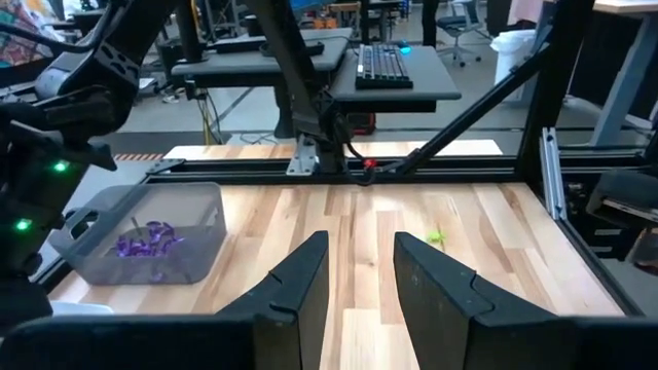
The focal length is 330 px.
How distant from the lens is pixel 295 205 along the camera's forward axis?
0.587 m

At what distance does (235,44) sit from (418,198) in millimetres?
781

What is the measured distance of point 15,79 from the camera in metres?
4.491

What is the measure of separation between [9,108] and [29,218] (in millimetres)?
93

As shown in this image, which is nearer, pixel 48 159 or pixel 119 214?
pixel 48 159

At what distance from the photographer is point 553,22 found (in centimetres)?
46.3

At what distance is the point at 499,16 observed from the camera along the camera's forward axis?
148.18 inches

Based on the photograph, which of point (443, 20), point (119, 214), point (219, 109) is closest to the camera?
point (119, 214)

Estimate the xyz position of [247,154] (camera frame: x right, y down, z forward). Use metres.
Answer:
(-0.192, -0.076, 0.756)

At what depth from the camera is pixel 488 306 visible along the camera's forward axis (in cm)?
6.1

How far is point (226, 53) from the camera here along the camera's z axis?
1015 mm

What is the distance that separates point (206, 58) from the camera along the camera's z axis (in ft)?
3.234

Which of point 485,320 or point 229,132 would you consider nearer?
point 485,320

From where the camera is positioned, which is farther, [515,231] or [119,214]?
[119,214]

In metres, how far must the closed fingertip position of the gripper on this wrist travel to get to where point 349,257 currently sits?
0.371

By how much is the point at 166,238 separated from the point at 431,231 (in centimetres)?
41.3

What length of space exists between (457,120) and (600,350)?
563 millimetres

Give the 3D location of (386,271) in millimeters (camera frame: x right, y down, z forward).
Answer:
(72, 112, 445)

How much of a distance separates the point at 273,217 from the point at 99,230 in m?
0.263

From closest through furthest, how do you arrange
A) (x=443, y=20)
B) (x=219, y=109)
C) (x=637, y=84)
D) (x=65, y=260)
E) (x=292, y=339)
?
1. (x=292, y=339)
2. (x=65, y=260)
3. (x=637, y=84)
4. (x=219, y=109)
5. (x=443, y=20)

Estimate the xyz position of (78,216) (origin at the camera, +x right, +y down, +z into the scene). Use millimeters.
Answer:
(-362, 40, 470)

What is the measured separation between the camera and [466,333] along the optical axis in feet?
0.197

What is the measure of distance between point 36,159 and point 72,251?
21.6cm

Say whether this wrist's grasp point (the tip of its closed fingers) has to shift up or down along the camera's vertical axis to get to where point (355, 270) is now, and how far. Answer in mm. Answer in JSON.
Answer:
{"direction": "down", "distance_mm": 93}

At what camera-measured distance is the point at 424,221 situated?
1.737 ft

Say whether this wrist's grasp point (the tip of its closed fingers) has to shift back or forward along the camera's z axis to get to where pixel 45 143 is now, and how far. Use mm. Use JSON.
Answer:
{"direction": "forward", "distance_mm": 165}

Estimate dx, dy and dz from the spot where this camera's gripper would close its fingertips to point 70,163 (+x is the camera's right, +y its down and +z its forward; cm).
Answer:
(-24.2, -4.0, 18.2)
